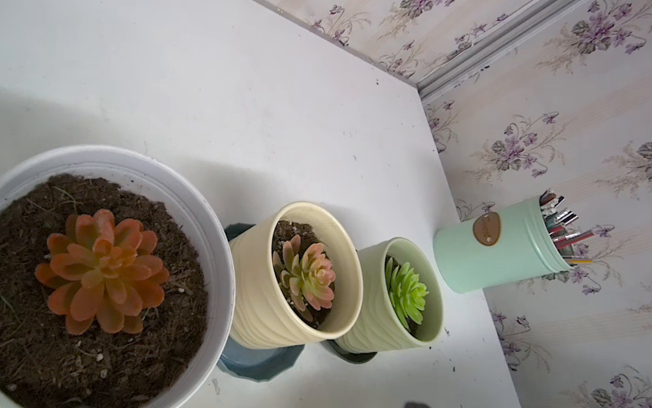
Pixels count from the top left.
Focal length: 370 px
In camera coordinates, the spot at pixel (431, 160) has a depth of 79.7 centimeters.
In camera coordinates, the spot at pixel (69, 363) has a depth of 15.6 centimeters.
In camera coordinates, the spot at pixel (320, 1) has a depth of 65.1 centimeters.
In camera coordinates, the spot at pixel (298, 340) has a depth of 28.0 centimeters.
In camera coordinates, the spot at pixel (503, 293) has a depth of 82.5 centimeters.
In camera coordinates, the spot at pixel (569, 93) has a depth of 79.4 centimeters.
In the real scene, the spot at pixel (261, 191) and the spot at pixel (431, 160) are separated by 47.2 centimeters, point to point.
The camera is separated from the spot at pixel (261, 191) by 41.9 centimeters.
